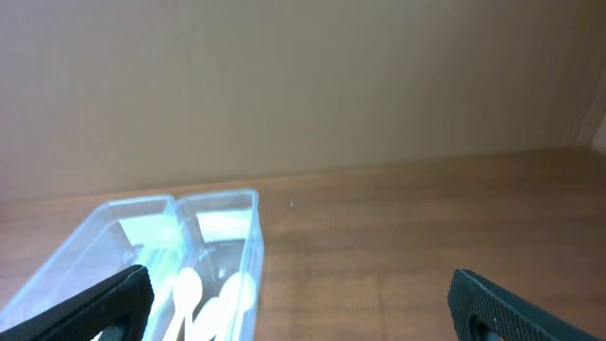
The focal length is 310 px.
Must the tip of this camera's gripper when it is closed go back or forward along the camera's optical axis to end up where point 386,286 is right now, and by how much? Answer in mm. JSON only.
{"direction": "forward", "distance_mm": 307}

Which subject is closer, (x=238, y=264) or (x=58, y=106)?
(x=238, y=264)

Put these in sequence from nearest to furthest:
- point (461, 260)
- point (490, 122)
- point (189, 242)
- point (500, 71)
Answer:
point (461, 260), point (189, 242), point (500, 71), point (490, 122)

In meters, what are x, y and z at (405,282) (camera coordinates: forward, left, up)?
(0.402, -0.139, -0.149)

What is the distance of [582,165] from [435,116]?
27.5 centimetres

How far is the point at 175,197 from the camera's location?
0.662 metres

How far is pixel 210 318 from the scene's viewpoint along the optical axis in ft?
1.283

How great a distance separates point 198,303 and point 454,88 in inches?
22.16

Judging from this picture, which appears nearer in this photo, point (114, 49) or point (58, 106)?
point (114, 49)

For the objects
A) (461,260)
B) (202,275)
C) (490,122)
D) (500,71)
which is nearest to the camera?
(461,260)

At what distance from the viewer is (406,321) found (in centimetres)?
35.7

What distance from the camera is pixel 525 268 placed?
39.3 cm

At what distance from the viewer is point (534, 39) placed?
1.709 ft

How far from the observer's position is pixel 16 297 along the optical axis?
1.140 ft

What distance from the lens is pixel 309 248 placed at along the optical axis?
0.478 metres

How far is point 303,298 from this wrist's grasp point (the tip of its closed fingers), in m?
0.336

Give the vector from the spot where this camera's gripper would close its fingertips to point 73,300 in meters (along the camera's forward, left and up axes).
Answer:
(-0.026, 0.051, 0.005)

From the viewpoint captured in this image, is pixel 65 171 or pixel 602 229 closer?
pixel 602 229

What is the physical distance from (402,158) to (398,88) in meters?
0.155

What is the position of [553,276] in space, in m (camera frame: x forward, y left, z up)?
(0.379, -0.316, -0.133)

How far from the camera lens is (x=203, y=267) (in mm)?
475

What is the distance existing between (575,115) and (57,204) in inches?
44.29

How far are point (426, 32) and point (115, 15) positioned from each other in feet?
1.757

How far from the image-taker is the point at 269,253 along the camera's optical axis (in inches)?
18.98

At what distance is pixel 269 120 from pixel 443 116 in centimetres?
34.4

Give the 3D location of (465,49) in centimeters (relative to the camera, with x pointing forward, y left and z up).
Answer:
(53.4, -28.9, 21.0)

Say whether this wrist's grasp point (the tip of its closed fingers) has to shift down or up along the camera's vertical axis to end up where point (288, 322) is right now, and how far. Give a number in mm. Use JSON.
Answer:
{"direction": "down", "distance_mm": 154}
